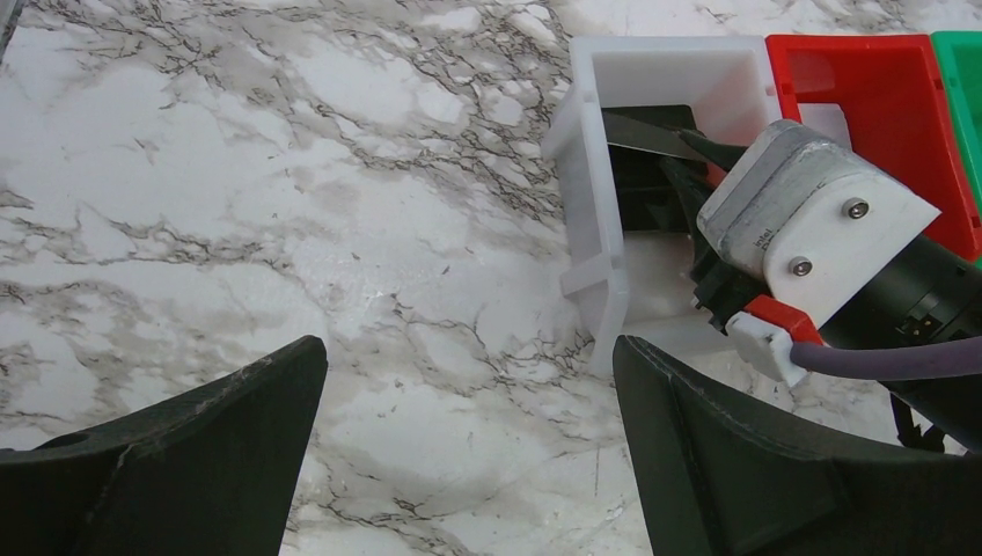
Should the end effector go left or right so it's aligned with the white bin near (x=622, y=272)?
Pretty sure it's right.
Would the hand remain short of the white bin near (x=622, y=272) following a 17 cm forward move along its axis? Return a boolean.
false
